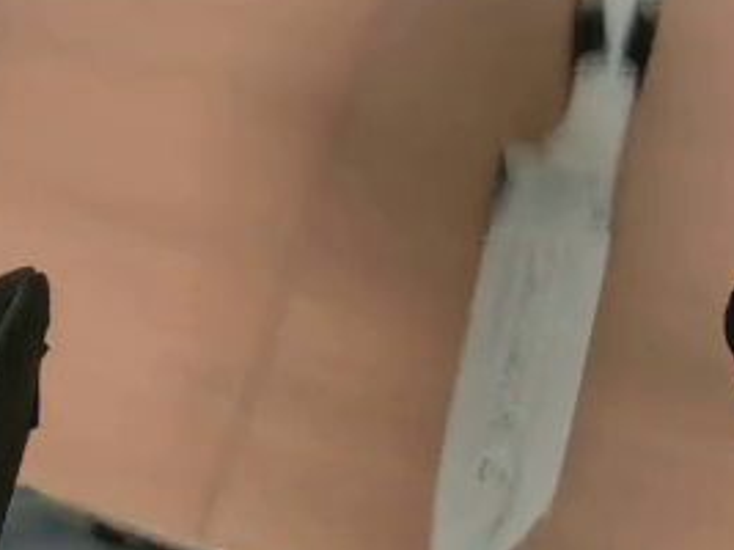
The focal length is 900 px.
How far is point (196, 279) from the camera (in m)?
0.352
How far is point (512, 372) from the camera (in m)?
0.320
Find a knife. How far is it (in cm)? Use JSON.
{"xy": [548, 353], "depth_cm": 32.0}
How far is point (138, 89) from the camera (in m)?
0.377
